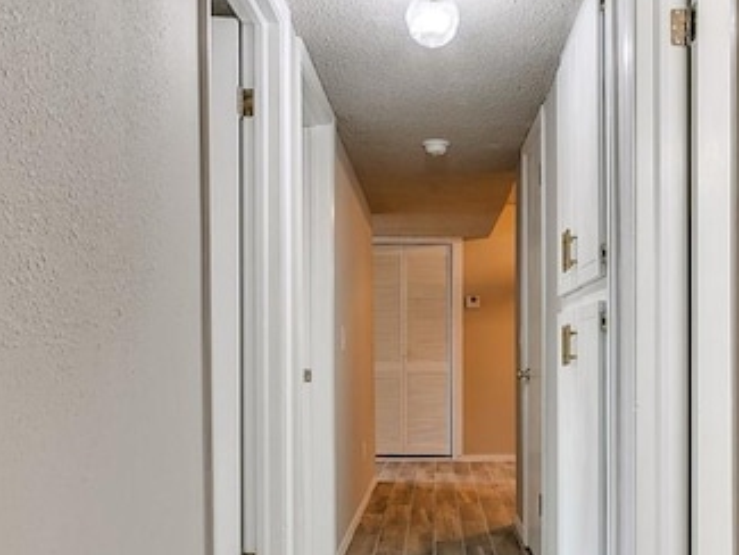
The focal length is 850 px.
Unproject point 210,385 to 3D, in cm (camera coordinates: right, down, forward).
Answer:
(-31, 22, 172)

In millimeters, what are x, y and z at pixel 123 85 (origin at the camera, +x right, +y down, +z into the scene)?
(-351, -276, 1319)

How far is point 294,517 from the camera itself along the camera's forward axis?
2.79 m

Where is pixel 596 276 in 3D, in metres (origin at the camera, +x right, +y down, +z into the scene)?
(0.66, 0.00, 2.39)

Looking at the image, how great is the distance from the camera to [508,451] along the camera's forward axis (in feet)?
26.5

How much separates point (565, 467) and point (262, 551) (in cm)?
113

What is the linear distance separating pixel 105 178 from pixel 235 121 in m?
1.43

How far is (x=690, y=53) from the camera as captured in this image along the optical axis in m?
1.98

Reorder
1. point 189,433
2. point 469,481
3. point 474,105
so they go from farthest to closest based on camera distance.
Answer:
point 469,481, point 474,105, point 189,433

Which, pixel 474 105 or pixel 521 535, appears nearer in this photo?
pixel 474 105

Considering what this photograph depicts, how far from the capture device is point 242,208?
8.60ft

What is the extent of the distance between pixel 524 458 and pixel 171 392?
3.25m

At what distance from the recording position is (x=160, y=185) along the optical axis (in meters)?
1.48

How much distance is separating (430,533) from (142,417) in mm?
3617

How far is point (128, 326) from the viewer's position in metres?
1.32

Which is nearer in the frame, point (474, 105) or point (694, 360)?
point (694, 360)

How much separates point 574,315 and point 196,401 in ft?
5.16

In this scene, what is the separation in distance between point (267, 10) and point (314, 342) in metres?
1.65

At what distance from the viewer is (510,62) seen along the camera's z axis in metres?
3.16

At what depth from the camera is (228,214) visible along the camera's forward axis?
2.61 m

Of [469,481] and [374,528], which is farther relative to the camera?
[469,481]

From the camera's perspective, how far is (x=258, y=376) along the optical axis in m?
2.58

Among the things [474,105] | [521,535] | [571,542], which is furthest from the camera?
[521,535]
